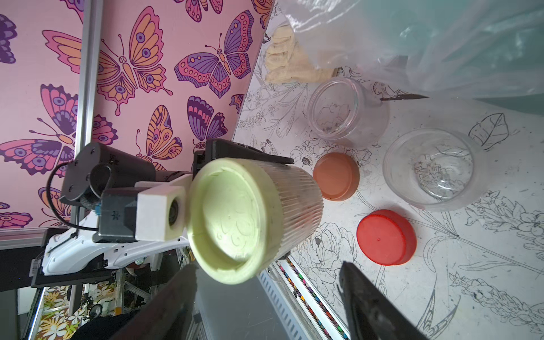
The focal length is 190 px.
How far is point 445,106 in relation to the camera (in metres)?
0.250

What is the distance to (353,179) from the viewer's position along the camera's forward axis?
1.050 ft

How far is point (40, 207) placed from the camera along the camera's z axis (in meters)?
0.538

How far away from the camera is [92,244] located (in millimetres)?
310

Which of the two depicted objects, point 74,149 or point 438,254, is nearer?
point 438,254

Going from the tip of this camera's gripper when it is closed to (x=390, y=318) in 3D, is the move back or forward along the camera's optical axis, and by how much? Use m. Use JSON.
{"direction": "back", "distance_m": 0.033}

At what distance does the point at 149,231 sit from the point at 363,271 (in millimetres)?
320

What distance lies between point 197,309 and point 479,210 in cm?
89.3

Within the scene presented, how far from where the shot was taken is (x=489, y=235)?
21.2 centimetres

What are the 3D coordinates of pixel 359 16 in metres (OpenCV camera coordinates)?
(0.051, -0.078, 0.106)

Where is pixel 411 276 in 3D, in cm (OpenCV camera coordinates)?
(19.7, 14.0, 26.1)

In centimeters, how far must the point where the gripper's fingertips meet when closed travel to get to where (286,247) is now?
3.8

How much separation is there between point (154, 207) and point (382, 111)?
324 mm

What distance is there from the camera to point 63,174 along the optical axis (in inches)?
20.90

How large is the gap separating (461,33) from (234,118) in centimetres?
69.3

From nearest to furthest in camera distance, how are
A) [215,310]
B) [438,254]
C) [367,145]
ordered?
[438,254], [367,145], [215,310]

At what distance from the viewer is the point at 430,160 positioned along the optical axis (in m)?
0.257

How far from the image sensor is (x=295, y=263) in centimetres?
41.6

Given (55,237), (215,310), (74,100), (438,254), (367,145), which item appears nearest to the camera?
(438,254)

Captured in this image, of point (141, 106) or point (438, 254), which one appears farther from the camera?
point (141, 106)

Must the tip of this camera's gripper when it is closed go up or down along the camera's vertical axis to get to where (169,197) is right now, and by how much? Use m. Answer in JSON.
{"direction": "up", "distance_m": 0.032}

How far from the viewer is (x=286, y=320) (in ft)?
1.379

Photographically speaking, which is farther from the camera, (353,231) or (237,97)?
(237,97)

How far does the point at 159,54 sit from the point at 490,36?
639mm

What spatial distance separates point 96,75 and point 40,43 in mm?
103

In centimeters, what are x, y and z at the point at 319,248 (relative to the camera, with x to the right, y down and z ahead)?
(10.2, 14.9, 37.5)

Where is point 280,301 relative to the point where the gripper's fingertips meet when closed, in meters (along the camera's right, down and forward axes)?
(0.030, 0.237, 0.343)
